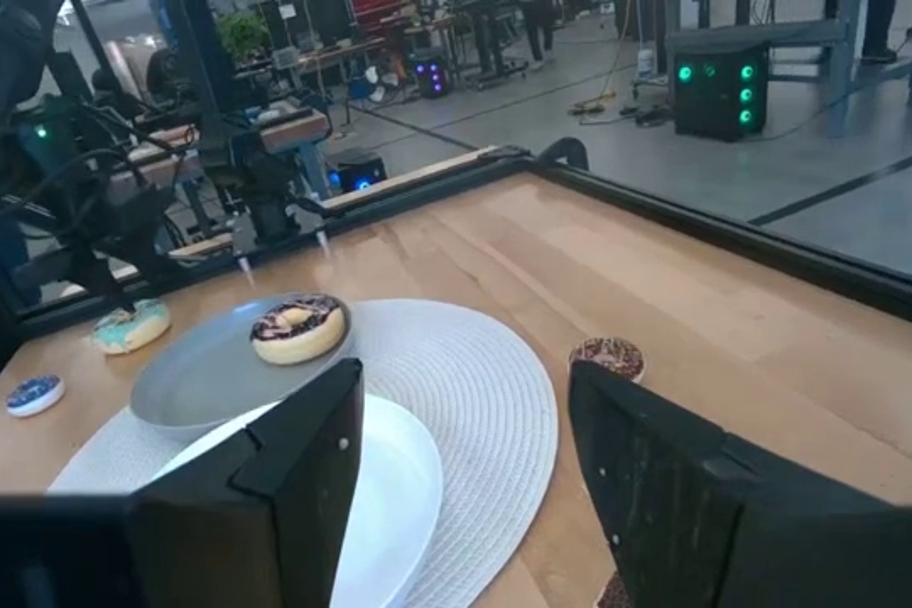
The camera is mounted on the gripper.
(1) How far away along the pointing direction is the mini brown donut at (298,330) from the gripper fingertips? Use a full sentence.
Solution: The along-axis distance from the fingertips to the mini brown donut at (298,330) works out to 12.8 inches.
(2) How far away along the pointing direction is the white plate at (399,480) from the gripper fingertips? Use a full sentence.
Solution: The along-axis distance from the fingertips to the white plate at (399,480) works out to 6.4 inches.
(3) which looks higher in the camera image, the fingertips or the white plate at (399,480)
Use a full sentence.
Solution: The fingertips are higher in the camera image.
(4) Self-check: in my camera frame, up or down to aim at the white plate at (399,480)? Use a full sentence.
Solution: From the wrist cam's viewpoint, getting the tool on the white plate at (399,480) means going down.
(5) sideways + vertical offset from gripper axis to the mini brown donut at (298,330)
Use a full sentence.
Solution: To line the gripper up with the mini brown donut at (298,330) in its own frame, it should move 4.4 inches left and 5.1 inches down.
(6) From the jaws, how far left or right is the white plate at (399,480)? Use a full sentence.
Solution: Relative to the jaws, the side-to-side position of the white plate at (399,480) is 0.9 inches left.
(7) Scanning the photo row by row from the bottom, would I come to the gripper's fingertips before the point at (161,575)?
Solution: No.
